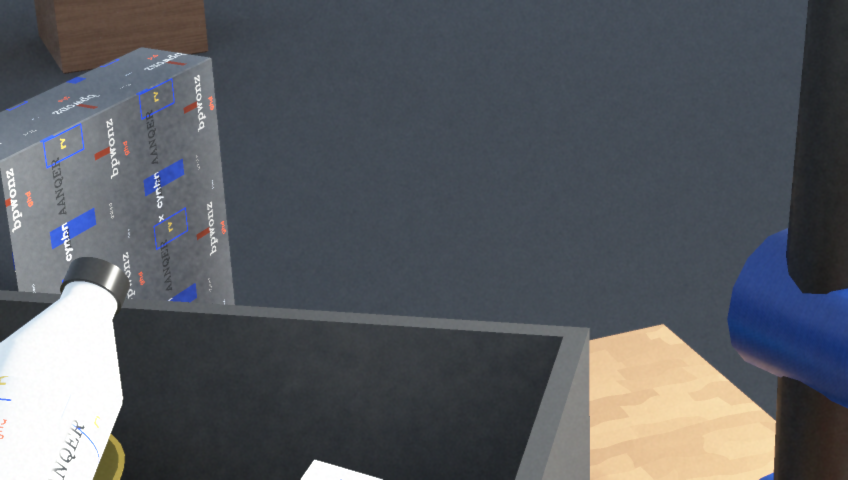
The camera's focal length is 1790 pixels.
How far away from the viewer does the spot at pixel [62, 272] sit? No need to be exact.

1.0 m

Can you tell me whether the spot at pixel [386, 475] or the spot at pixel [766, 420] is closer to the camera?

The spot at pixel [386, 475]

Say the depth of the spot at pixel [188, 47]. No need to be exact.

4.1 m

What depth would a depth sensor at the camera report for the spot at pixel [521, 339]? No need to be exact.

0.9 m

